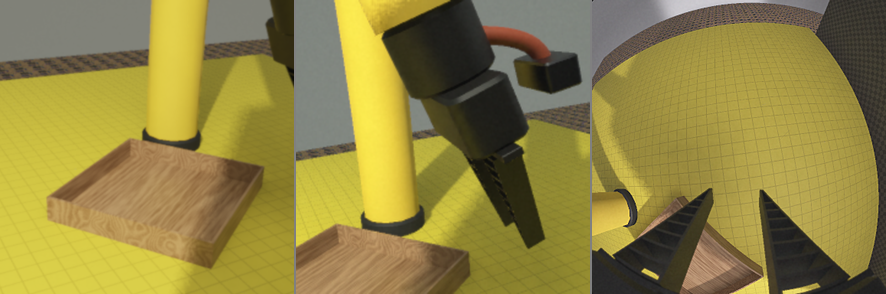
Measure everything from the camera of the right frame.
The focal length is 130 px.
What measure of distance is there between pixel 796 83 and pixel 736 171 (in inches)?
8.80

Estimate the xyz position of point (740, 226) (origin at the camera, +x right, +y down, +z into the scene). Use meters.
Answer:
(0.001, 0.133, 0.192)

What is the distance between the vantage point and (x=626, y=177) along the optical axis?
0.712 ft

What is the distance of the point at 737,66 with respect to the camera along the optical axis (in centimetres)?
26.1

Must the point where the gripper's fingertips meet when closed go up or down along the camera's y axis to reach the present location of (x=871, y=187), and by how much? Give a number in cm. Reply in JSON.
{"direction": "down", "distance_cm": 5.1}

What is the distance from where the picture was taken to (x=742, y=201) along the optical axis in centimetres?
20.1

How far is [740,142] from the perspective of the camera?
0.729ft

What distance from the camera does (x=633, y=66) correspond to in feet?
0.98

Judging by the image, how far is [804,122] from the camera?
0.23 meters

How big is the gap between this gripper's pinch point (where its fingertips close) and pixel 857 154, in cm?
28.0

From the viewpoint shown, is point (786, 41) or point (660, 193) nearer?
point (660, 193)

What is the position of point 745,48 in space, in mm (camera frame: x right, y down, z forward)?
(14, -257, 275)

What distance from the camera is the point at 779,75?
25.1 centimetres

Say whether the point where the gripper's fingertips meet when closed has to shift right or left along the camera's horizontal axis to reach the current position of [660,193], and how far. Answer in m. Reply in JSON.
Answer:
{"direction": "left", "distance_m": 0.147}

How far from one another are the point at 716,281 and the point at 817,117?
0.39 m

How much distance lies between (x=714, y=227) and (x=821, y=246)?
0.21m

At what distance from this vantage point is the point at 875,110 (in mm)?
206

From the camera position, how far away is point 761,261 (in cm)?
17.4

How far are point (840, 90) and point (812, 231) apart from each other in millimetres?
331

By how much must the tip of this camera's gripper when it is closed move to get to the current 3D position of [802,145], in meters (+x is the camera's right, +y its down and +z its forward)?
(0.118, -0.050, 0.100)

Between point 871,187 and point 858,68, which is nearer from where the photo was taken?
point 871,187

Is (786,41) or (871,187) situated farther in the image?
(786,41)

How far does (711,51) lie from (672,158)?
287 millimetres

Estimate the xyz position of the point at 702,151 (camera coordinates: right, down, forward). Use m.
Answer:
(-0.063, 0.007, 0.222)

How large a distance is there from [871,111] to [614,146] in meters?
0.71
